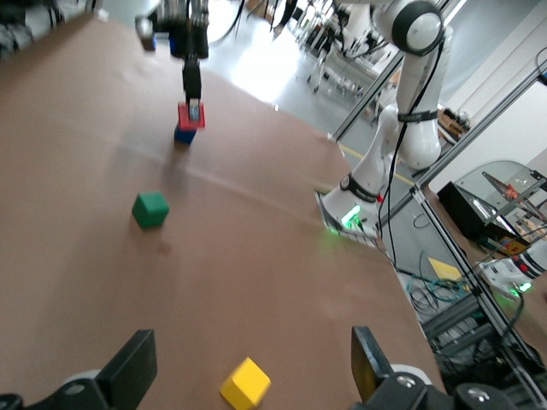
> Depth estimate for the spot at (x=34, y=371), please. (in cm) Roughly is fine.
42 centimeters
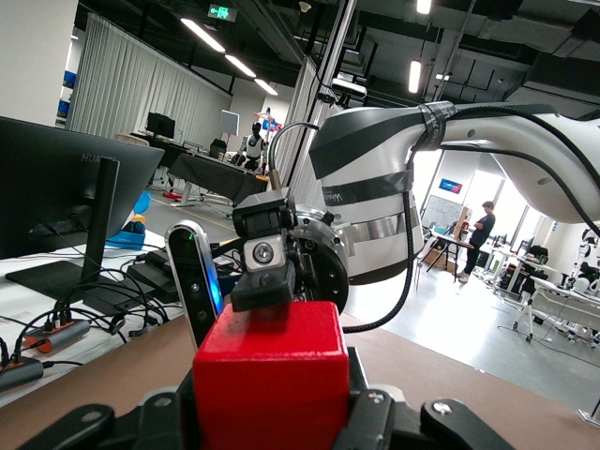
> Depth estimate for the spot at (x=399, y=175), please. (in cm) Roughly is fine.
37 centimeters
